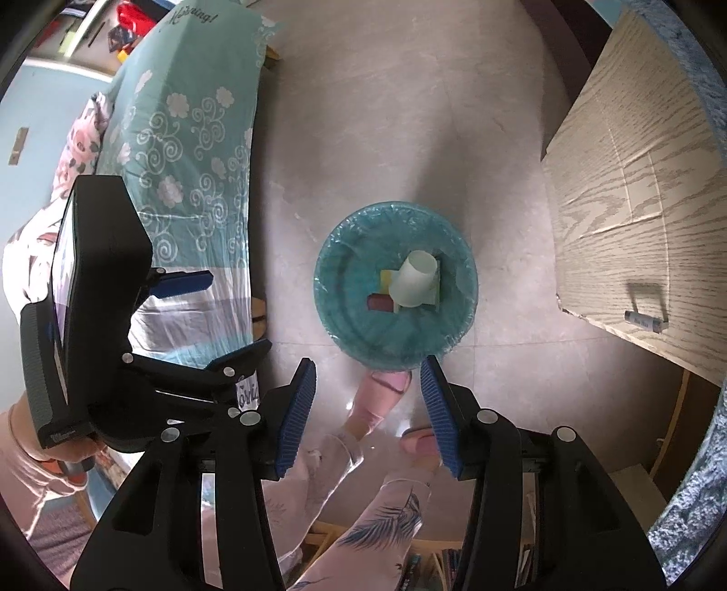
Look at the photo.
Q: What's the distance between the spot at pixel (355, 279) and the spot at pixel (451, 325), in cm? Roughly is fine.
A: It's about 19 centimetres.
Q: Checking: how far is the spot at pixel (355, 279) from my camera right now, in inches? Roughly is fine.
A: It's 20 inches away.
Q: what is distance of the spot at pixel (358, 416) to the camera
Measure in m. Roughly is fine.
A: 0.63 metres, roughly.
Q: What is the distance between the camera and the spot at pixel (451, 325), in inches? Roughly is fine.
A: Somewhere near 15 inches.
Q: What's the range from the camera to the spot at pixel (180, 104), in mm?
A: 388 millimetres, roughly.
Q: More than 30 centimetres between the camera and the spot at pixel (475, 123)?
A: yes
